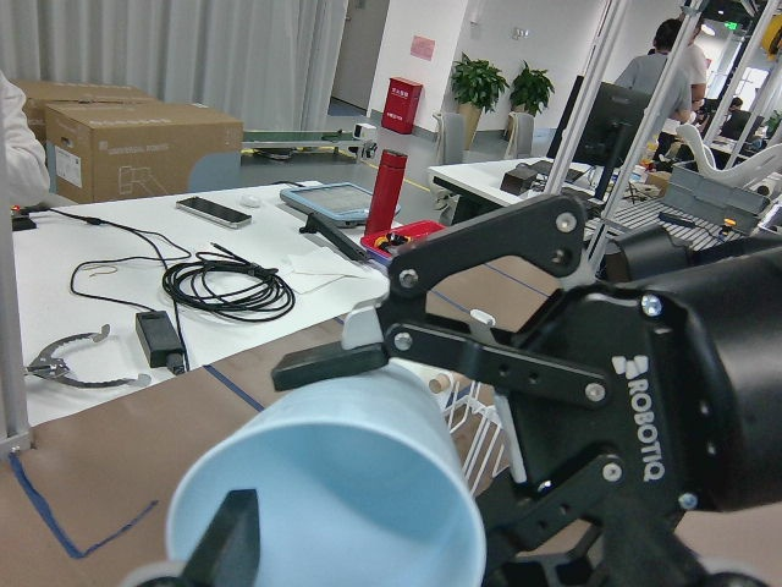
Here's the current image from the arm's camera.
Relative to the gripper, the cup is on the left.
The end-effector-frame vertical offset from the gripper line to the cup comes out to 0.3 cm up.
